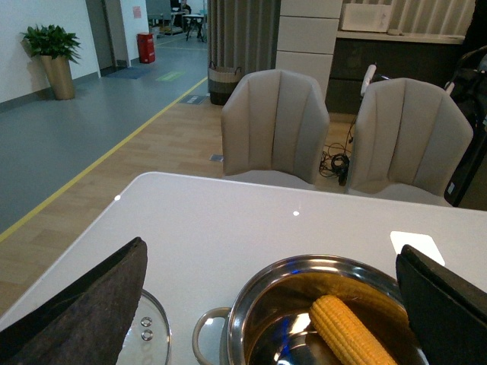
Operator: Is the pot at <247, 305> within a radius of 20 cm around the gripper fingertips?
Robot: no
Operator: From the wrist camera's point of view, how high or low is the corn at <350, 334> relative to the gripper's aim?
Robot: 26 cm down
Operator: Tell me whether the jaws would still fall short of the corn at <350, 334> once pushed 32 cm along their axis.
Robot: no
